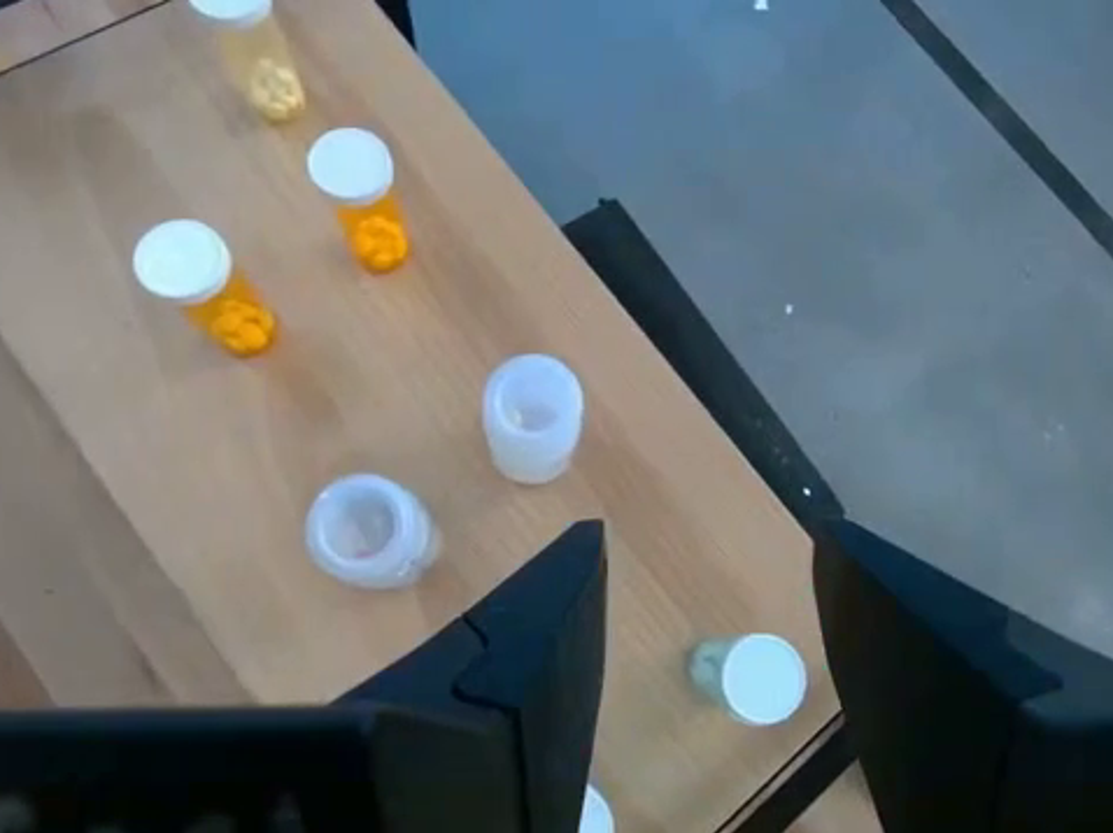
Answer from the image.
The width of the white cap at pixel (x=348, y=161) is 27 mm.
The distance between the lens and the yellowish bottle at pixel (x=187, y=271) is 230 mm.
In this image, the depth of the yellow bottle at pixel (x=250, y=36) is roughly 269 mm.
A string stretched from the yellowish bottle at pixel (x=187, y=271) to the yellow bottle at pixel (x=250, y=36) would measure 100 mm.
